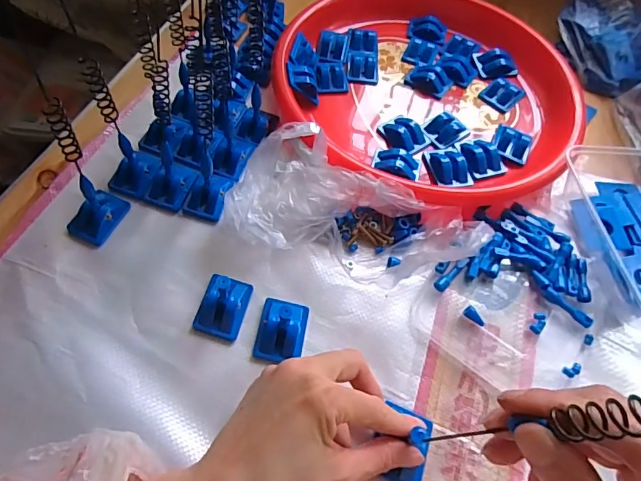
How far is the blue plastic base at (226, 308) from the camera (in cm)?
33.5
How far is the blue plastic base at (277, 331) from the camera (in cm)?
32.7
